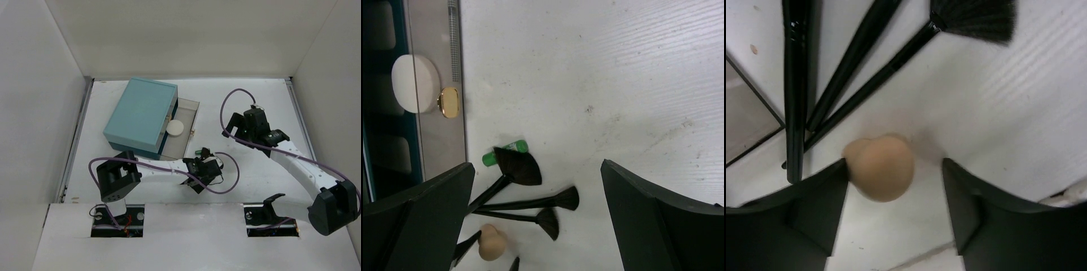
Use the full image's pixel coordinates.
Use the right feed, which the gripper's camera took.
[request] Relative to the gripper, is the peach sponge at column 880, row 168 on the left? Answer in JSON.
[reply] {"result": true}
